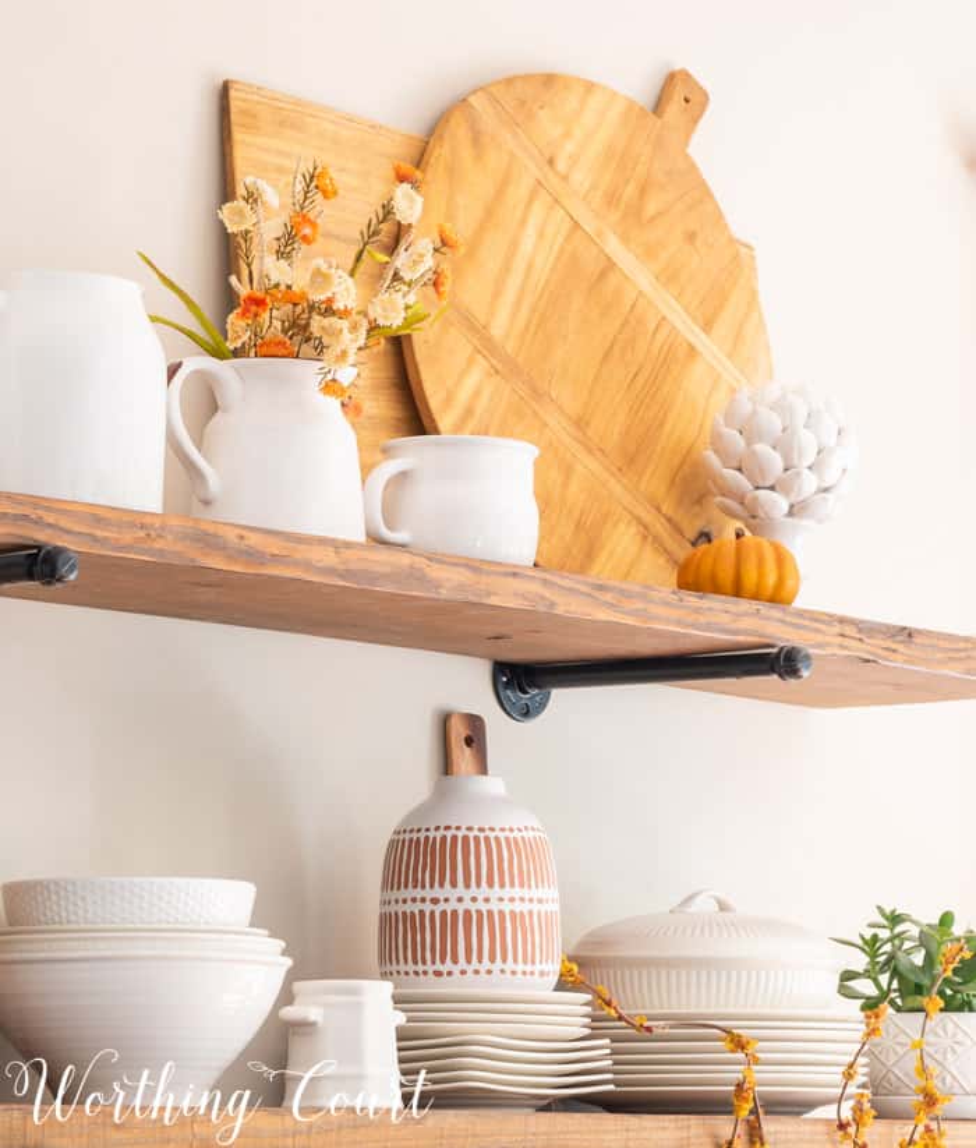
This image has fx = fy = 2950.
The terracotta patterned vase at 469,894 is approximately 0.16 m in width.
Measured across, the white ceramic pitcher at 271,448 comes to 0.22 m.
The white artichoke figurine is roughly 0.16 m across.
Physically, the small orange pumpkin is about 0.11 m in length.
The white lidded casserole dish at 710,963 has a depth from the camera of 2.77 m.
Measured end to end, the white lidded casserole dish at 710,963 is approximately 0.25 m.
